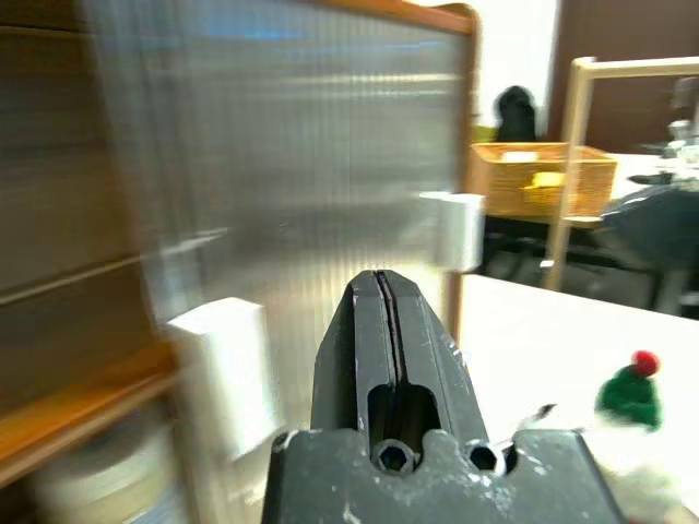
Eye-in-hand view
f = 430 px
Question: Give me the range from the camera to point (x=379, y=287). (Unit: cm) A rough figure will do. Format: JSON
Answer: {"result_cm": 9}

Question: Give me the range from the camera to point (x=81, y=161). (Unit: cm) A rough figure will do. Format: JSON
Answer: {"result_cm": 15}

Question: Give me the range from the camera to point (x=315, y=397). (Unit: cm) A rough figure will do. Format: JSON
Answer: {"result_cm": 7}

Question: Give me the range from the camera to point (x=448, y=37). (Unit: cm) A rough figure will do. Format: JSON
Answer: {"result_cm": 27}

